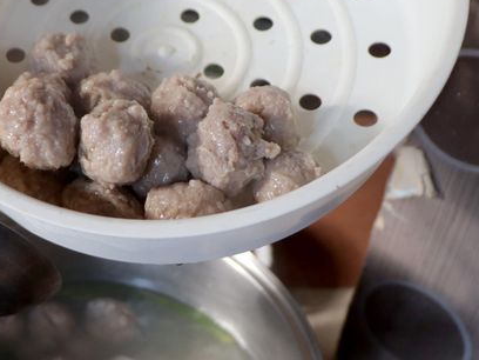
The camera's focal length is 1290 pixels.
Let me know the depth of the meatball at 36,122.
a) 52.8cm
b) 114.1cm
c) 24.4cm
a)
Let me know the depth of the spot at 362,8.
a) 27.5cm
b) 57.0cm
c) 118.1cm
b)
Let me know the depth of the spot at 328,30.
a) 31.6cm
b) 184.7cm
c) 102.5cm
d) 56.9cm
d)
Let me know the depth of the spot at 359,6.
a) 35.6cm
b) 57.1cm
b)
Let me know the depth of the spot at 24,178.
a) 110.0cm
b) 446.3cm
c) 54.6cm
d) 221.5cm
c)
